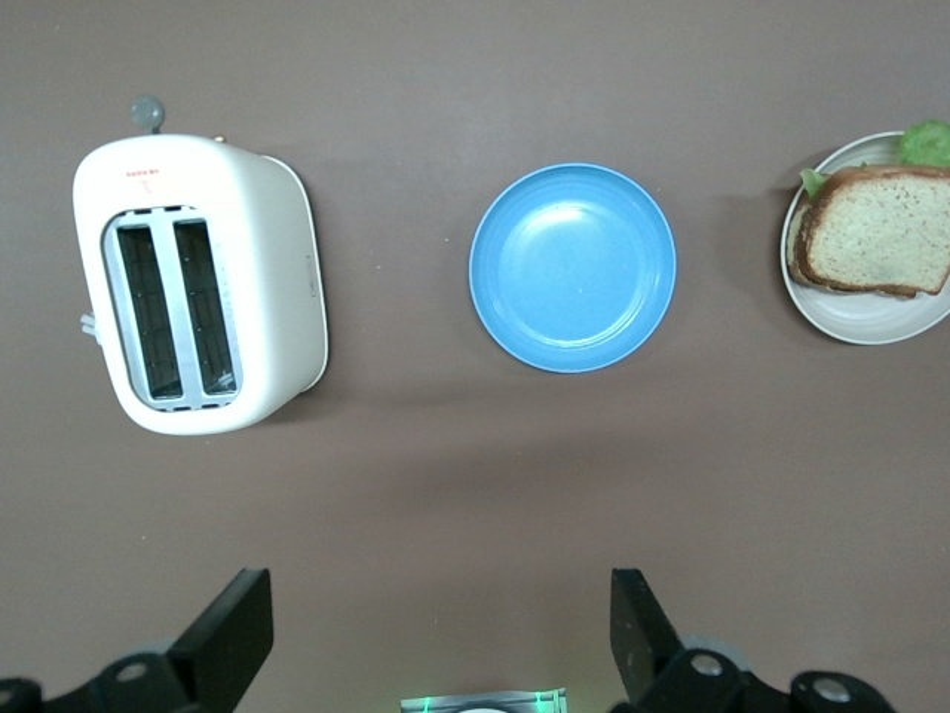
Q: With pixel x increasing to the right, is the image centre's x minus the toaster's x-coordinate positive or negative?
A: positive
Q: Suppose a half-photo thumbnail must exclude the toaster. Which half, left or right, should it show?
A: right
